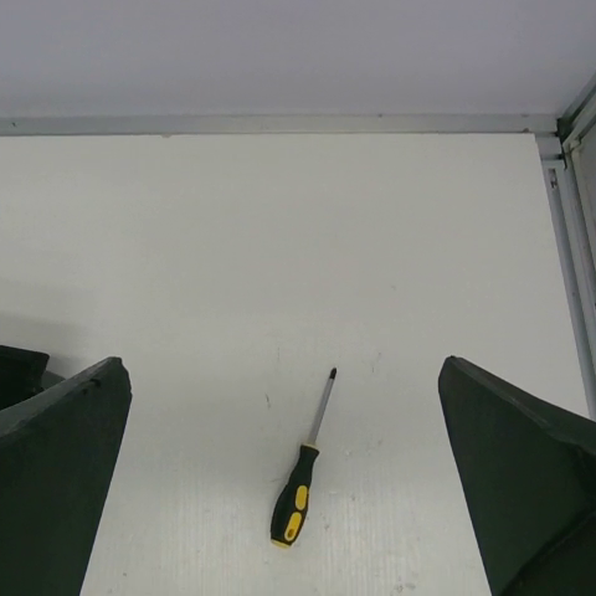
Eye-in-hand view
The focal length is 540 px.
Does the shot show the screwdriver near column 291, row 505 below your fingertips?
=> yes
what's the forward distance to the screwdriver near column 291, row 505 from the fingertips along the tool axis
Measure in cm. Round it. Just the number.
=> 7
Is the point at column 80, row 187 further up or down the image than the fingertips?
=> up
